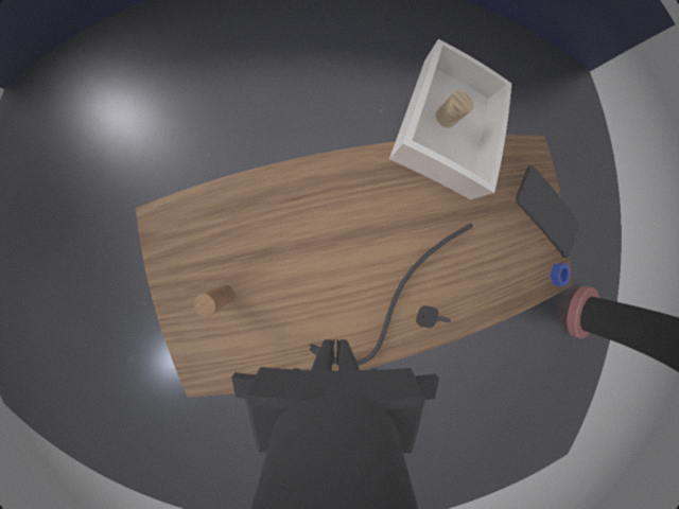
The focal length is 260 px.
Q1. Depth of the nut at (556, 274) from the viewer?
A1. around 28.9 centimetres

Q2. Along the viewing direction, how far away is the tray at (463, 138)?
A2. around 28.0 centimetres

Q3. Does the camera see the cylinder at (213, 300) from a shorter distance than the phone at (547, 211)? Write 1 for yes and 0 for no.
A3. 1

